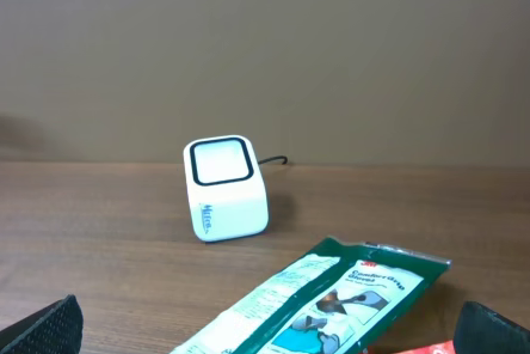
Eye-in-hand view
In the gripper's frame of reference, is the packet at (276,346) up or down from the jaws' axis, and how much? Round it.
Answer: Move the gripper 0.15 m down.
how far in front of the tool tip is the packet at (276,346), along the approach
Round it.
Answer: The packet at (276,346): 0.13 m.
